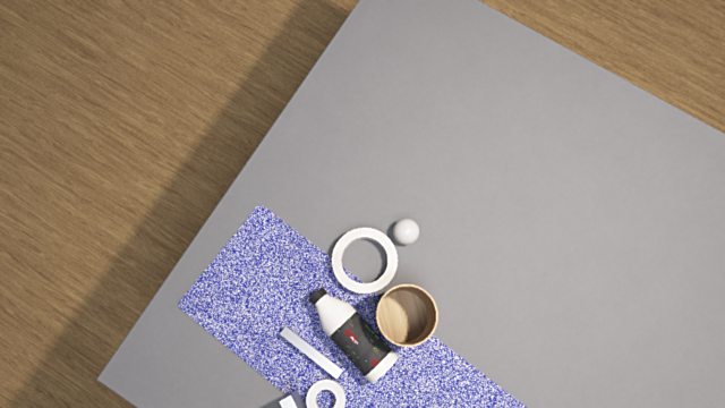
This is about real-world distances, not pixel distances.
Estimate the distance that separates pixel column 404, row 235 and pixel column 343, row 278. 120 millimeters
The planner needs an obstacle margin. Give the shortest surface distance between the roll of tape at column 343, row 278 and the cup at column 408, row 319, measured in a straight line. 11 millimeters
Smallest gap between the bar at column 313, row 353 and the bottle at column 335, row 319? 21 millimeters
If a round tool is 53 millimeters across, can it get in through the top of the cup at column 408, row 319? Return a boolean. true
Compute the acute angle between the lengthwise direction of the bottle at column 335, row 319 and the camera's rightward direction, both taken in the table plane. 47 degrees
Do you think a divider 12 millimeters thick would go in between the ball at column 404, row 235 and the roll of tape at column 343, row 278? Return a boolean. false
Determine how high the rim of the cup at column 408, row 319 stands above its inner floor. 98 millimeters
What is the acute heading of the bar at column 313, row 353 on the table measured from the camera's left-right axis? 37 degrees
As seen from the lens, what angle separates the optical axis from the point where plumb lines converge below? 12 degrees
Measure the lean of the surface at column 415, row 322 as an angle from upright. 90 degrees
